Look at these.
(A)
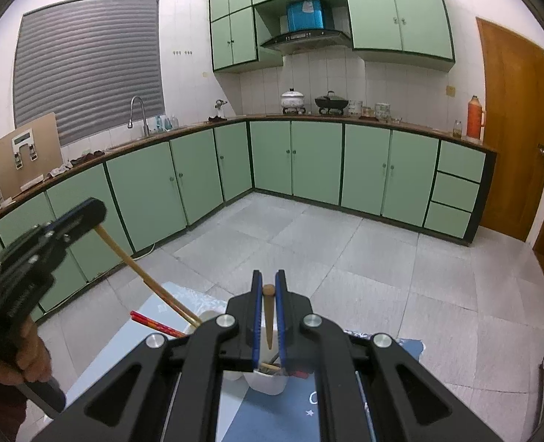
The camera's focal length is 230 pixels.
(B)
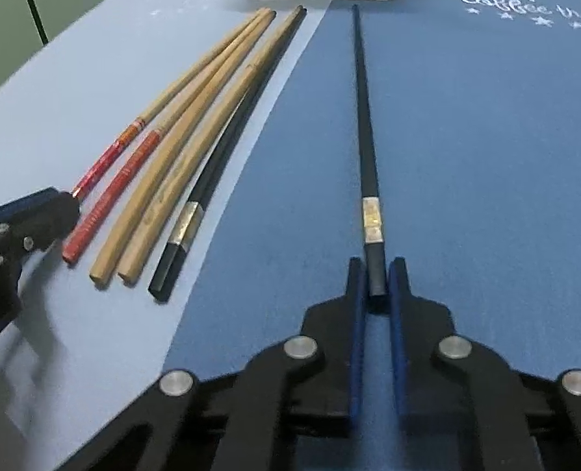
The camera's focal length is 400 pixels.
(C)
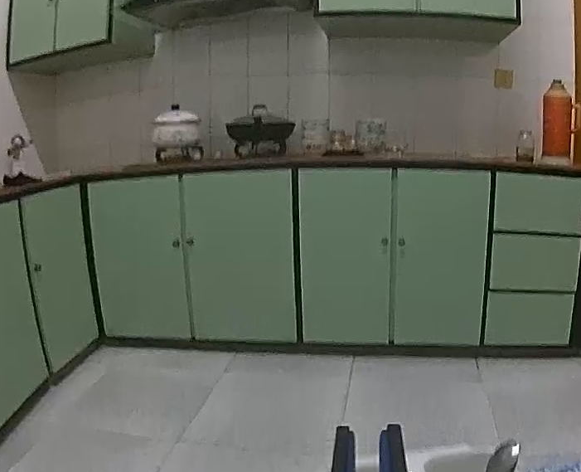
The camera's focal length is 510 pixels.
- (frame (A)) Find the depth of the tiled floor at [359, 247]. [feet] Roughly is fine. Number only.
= 5
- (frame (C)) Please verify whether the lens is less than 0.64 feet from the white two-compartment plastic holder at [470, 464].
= no
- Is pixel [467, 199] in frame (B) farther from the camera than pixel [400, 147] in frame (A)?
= no
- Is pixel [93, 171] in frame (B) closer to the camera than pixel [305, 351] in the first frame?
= no
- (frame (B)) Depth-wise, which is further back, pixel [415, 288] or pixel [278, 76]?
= pixel [278, 76]
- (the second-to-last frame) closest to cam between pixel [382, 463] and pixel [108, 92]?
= pixel [382, 463]
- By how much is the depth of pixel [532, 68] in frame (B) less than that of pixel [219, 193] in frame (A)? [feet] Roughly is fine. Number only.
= 6
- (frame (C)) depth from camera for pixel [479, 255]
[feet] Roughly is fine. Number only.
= 6
